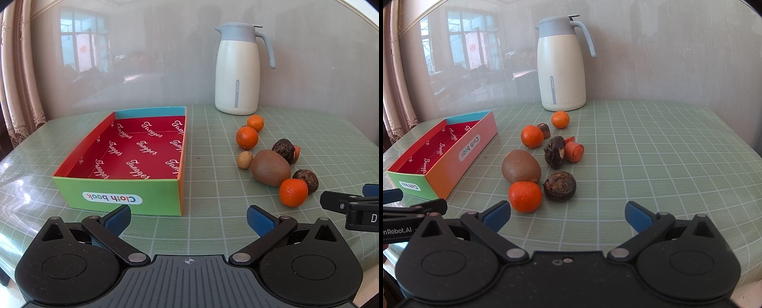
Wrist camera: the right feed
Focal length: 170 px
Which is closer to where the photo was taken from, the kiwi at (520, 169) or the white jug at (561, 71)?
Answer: kiwi
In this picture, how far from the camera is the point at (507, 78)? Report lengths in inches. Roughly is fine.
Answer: 22
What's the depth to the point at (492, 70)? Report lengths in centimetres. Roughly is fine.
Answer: 54
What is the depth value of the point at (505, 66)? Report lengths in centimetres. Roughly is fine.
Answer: 53
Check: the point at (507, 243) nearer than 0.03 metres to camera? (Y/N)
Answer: N
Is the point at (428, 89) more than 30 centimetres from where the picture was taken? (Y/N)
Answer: Y
